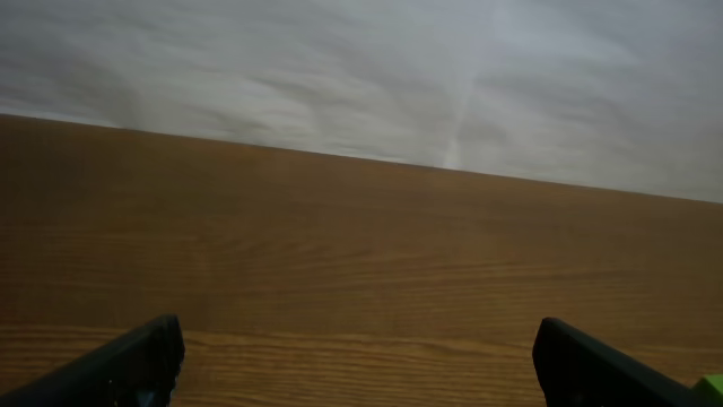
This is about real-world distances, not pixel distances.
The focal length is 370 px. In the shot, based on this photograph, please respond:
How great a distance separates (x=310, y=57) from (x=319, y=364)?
0.453 metres

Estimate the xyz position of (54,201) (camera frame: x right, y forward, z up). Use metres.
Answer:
(-0.332, 0.403, 0.003)

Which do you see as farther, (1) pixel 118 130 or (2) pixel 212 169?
(1) pixel 118 130

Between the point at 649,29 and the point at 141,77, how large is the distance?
0.806 meters

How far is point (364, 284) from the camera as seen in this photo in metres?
0.370

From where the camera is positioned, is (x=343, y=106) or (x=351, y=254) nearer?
(x=351, y=254)

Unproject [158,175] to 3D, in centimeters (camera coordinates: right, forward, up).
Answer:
(-26.0, 48.6, 3.8)

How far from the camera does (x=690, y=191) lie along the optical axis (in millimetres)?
760

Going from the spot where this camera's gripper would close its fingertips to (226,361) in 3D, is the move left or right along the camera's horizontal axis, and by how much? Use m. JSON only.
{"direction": "left", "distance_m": 0.095}

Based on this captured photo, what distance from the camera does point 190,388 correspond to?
0.250 m

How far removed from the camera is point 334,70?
58.0 centimetres

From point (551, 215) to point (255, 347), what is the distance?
502 millimetres

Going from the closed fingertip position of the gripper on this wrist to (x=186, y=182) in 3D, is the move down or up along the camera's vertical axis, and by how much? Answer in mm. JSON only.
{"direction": "up", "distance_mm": 65}

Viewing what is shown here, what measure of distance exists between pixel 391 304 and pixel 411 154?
0.370 metres

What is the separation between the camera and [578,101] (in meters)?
0.636

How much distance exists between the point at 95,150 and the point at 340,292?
42.2cm

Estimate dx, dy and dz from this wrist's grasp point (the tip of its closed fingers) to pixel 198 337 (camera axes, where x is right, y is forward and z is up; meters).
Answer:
(-0.122, 0.189, -0.069)

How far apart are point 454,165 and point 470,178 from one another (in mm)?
40

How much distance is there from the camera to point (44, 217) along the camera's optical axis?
0.376m

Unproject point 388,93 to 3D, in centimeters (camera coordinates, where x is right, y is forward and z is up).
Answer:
(5.7, 60.4, 18.3)

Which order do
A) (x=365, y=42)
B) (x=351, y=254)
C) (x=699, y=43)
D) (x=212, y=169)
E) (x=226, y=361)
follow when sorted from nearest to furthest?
1. (x=226, y=361)
2. (x=351, y=254)
3. (x=212, y=169)
4. (x=365, y=42)
5. (x=699, y=43)

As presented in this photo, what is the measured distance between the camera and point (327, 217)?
468mm

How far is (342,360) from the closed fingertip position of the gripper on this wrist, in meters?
0.213

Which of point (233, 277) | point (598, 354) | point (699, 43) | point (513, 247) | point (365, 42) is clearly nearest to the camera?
point (598, 354)

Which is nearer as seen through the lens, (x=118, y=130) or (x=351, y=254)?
(x=351, y=254)

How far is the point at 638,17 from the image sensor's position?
0.574 metres

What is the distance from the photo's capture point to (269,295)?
0.336 metres
